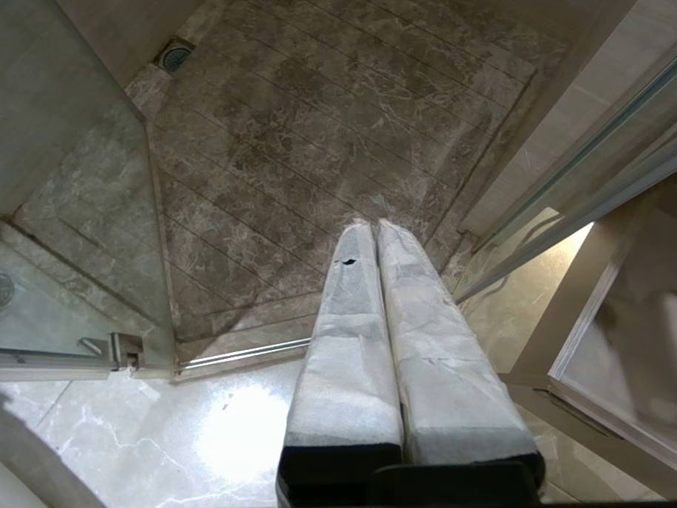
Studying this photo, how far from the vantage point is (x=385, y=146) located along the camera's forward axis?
3.367 feet

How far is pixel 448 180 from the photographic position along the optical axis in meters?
1.01

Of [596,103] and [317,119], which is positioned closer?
[596,103]

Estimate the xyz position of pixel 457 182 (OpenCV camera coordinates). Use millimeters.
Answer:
(249, -150, 1015)

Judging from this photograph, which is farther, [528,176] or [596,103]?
[528,176]

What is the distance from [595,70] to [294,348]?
648 mm

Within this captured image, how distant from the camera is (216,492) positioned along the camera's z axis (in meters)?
0.87

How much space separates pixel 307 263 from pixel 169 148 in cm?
38.2

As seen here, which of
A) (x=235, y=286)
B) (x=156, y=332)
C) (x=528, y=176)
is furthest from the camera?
(x=235, y=286)

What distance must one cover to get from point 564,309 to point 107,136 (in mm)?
908

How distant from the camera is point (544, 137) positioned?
60.8 cm

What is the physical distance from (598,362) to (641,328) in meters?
0.09

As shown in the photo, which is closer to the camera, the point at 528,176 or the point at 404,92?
the point at 528,176

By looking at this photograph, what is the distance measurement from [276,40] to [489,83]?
484 mm

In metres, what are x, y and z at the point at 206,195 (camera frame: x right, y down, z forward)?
(-0.270, -0.119, 0.984)

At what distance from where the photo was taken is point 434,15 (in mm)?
1113

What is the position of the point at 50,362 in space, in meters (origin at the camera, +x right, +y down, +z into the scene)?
(-0.302, 0.113, 0.497)

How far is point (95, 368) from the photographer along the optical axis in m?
0.58

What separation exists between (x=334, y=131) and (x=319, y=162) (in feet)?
0.27

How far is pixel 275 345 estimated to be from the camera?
90.9cm

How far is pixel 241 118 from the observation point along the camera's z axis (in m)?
1.03

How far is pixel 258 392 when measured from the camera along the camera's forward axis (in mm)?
912

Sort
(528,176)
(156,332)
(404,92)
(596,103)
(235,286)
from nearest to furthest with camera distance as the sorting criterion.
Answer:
(596,103) → (528,176) → (156,332) → (235,286) → (404,92)
